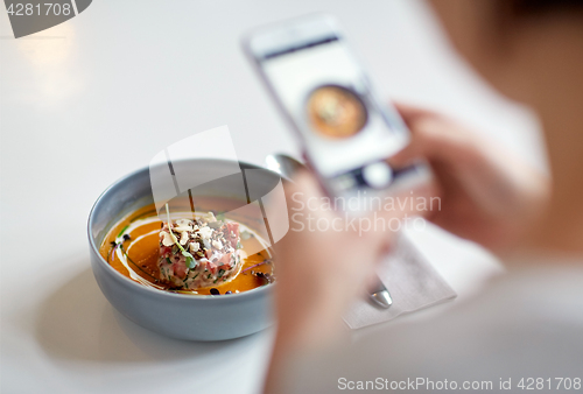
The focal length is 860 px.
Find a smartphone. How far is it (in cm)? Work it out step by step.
Position in the image: (334, 108)
Edge pixels: (275, 25), (390, 190)
Apparent size = sqrt((390 - 275)**2 + (190 - 25)**2) = 201 px
Actual size ~ 14.5 cm
Distance = focal length * actual size / apparent size = 860 * 14.5 / 201 = 62.0 cm
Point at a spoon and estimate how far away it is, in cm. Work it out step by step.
Position in the image: (288, 173)
Edge pixels: (274, 154), (388, 307)
Apparent size = sqrt((388 - 274)**2 + (307 - 154)**2) = 191 px
Actual size ~ 16.2 cm
Distance = focal length * actual size / apparent size = 860 * 16.2 / 191 = 72.9 cm
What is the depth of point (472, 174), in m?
0.567
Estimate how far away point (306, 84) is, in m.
0.608
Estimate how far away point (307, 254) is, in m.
0.516
